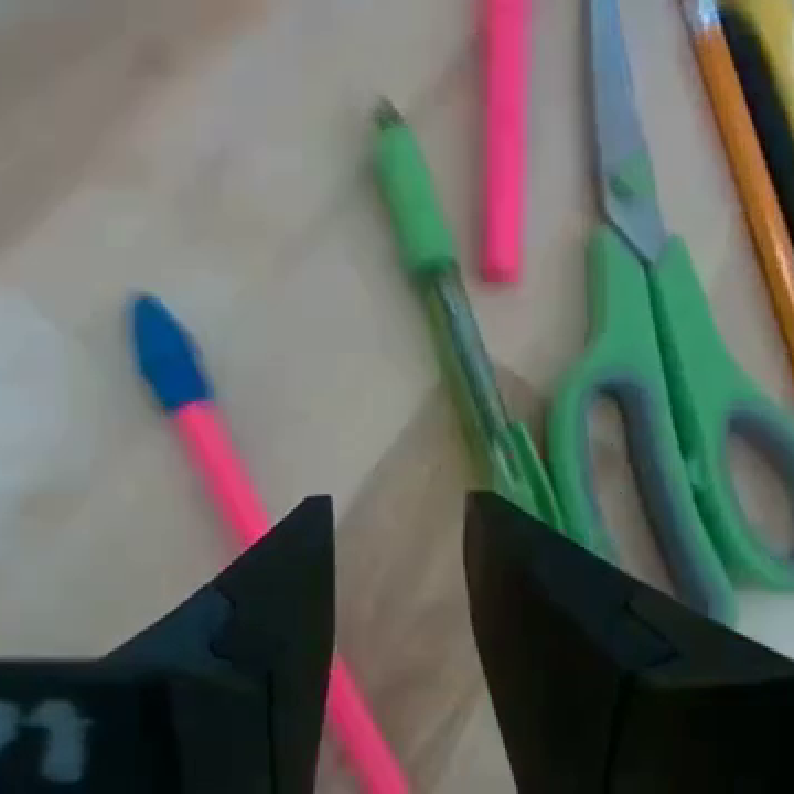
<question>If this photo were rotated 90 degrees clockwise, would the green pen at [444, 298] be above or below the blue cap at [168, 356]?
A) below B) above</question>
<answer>A</answer>
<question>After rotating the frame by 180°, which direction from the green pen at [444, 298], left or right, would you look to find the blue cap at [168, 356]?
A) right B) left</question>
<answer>A</answer>
